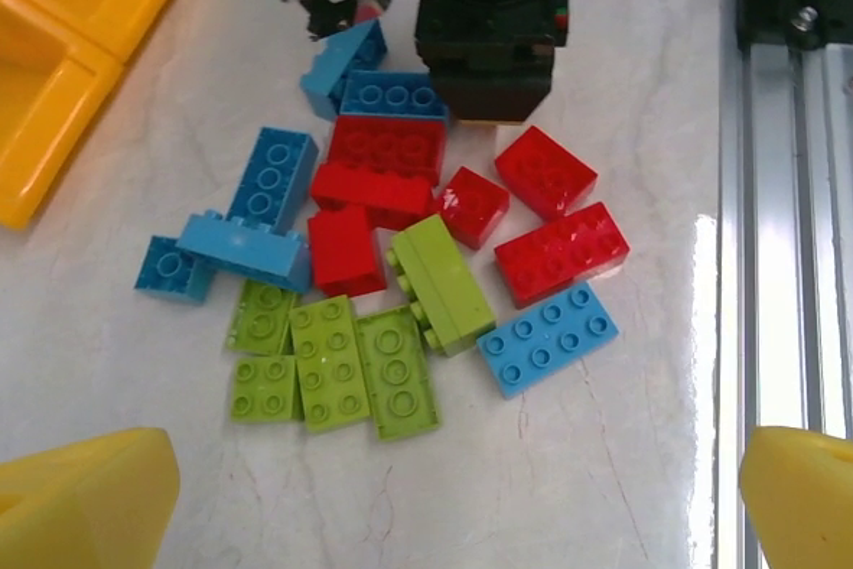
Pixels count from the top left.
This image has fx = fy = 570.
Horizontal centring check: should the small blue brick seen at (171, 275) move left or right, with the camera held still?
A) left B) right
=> B
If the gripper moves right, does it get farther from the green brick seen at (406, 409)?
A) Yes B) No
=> A
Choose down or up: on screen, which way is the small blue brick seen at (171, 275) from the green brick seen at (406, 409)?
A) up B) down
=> A
